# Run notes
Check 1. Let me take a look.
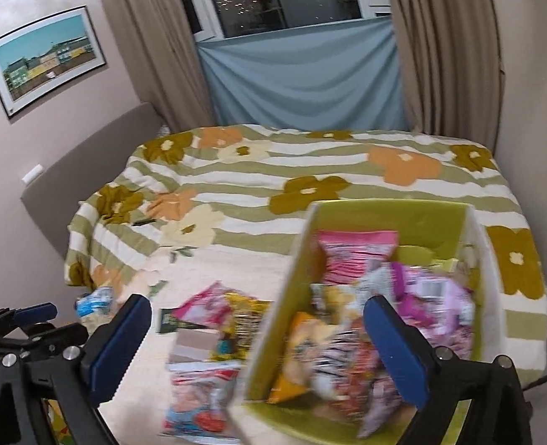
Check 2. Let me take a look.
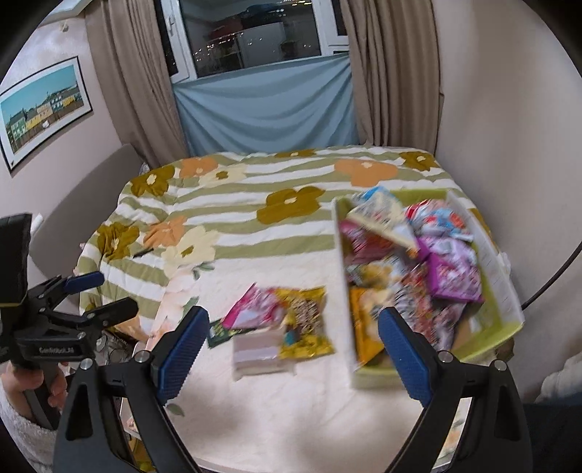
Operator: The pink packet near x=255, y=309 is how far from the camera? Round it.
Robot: 0.35 meters
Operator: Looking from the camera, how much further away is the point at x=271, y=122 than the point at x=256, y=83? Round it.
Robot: 0.19 meters
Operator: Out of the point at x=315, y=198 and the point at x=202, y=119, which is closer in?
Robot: The point at x=315, y=198
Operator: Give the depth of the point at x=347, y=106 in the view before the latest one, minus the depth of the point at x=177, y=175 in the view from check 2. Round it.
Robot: 0.20 meters
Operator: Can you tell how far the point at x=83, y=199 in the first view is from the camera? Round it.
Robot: 1.07 meters
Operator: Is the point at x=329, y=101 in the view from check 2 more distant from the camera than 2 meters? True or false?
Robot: False
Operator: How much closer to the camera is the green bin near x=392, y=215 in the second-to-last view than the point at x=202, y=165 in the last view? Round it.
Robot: 0.82 meters
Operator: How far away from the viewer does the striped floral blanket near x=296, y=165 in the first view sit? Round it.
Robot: 1.00 meters
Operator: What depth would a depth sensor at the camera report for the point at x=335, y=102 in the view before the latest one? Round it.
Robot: 1.32 meters
